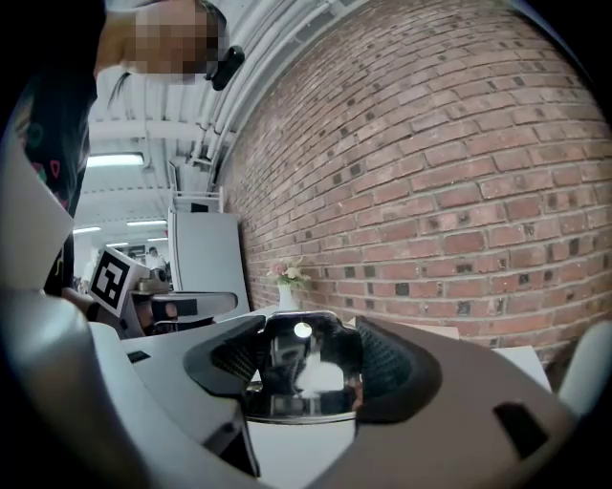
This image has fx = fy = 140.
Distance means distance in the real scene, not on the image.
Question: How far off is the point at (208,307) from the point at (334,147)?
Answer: 65.7 centimeters.

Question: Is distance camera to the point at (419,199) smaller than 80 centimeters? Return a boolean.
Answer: True

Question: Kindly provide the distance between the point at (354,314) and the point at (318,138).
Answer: 78.1 centimeters.

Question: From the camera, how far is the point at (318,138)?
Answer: 58.2 centimeters.

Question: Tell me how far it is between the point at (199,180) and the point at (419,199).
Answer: 301.3 centimeters.

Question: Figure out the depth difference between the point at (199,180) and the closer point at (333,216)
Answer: 150.8 centimeters.

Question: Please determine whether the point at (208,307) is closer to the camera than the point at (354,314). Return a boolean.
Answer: True

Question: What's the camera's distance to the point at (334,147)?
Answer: 53.2 centimeters.

